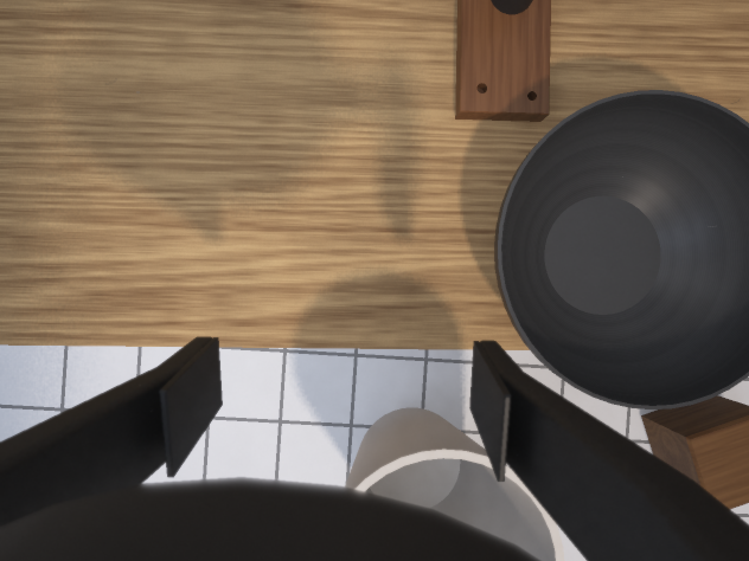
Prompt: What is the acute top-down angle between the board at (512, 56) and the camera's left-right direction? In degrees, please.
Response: roughly 89 degrees

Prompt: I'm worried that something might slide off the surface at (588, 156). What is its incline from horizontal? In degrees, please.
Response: roughly 41 degrees

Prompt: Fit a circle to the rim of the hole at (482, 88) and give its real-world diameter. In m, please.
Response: roughly 0.005 m

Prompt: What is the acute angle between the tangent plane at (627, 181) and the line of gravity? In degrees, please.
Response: roughly 58 degrees

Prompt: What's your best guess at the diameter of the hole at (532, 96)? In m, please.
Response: roughly 0.005 m

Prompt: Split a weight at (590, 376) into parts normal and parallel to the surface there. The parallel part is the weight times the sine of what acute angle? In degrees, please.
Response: roughly 59 degrees

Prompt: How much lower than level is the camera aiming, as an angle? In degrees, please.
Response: roughly 88 degrees

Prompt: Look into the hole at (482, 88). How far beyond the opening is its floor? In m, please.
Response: roughly 0.007 m

